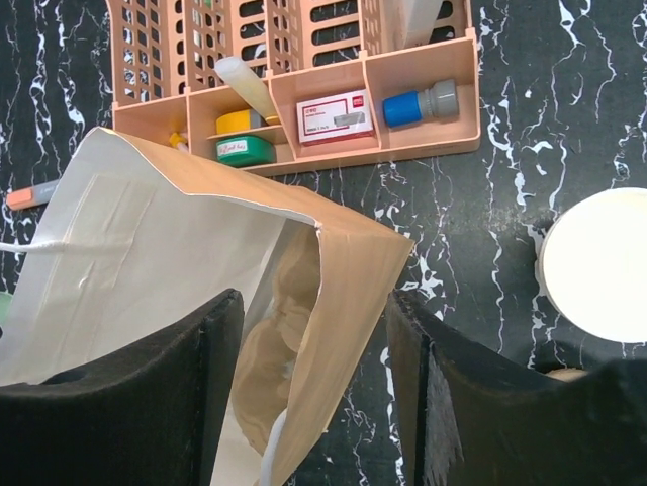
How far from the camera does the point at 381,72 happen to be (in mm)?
354

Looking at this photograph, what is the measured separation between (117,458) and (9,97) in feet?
2.250

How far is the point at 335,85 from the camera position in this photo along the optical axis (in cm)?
38.3

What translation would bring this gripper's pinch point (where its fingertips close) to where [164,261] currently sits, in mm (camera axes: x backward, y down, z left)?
(-130, -7, 96)

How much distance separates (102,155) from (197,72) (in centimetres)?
25.1

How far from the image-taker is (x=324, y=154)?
1.310 ft

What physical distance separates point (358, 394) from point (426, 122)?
0.875 ft

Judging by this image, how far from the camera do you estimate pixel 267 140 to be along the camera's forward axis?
423mm

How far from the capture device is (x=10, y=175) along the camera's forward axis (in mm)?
582

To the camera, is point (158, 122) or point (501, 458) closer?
point (501, 458)

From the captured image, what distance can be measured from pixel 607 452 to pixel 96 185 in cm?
21.9

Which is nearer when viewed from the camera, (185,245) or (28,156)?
(185,245)

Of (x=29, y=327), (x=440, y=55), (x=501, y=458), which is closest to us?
(x=501, y=458)

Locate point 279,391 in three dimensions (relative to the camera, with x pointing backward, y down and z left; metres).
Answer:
(-0.418, 0.142, 0.042)

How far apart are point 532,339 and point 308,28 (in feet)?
1.199

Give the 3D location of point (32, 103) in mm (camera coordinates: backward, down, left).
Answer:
(-571, -179, 375)

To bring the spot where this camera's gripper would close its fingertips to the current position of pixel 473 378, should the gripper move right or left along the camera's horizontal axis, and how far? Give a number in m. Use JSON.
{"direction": "right", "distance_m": 0.030}

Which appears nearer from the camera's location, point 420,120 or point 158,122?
point 420,120

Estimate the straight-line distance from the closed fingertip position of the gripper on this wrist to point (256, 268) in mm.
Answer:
248

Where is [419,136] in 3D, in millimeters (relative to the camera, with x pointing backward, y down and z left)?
(-408, -100, -89)

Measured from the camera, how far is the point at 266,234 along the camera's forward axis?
384 mm

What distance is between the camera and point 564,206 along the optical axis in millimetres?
369

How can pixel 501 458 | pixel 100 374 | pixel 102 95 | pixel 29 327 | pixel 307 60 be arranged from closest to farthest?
pixel 501 458 < pixel 100 374 < pixel 29 327 < pixel 307 60 < pixel 102 95

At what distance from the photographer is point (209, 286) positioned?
0.339 metres

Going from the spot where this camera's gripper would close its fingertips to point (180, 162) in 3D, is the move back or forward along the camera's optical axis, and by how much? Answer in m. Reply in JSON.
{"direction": "forward", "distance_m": 0.043}

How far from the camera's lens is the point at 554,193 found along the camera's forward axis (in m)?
0.372

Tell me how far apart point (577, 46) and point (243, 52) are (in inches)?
12.72
